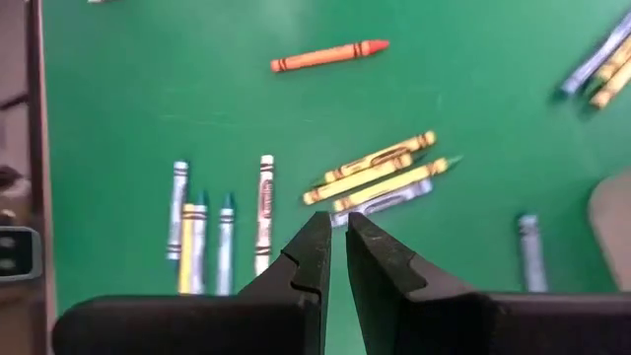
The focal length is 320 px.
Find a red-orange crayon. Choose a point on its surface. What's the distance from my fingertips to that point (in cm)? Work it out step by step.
Where the fingertips would meet: pixel (344, 228), depth ~ 10.9 cm
Red-orange crayon: pixel (328, 56), depth ~ 24.8 cm
Forward = object depth - fingertip depth = 24.8 - 10.9 = 13.9 cm
Right of the fingertips ~ 0.1 cm
Down from the fingertips ~ -11.0 cm
Total distance = sqrt(forward**2 + right**2 + down**2) = sqrt(13.9**2 + 0.1**2 + (-11.0)**2) = 17.7 cm
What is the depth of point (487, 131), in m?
0.210
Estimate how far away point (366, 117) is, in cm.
23.4
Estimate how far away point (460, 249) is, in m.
0.199
